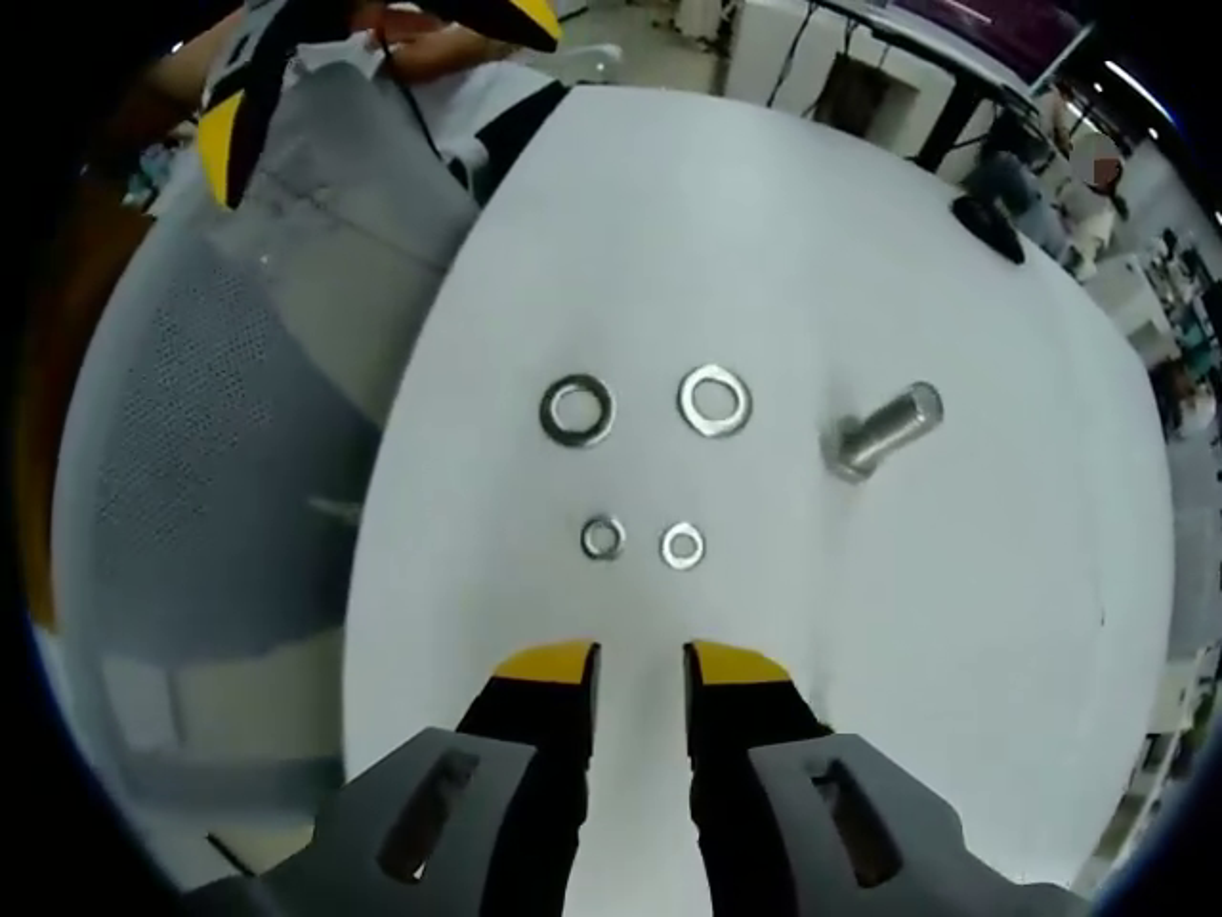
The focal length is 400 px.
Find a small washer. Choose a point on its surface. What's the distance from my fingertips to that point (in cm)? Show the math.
Where the fingertips would meet: at (639, 646), depth ≈ 12.5 cm
Small washer: at (711, 428), depth ≈ 18.1 cm
Ahead = object depth − fingertip depth = 18.1 − 12.5 = 5.6 cm
Right of the fingertips ≈ 3.4 cm
Down from the fingertips ≈ -7.7 cm
Distance = √(ahead² + right² + down²) = √(5.6² + 3.4² + (-7.7)²) = 10.1 cm
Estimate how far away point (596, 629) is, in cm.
15.8
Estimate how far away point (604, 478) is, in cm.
17.6
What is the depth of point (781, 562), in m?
0.167
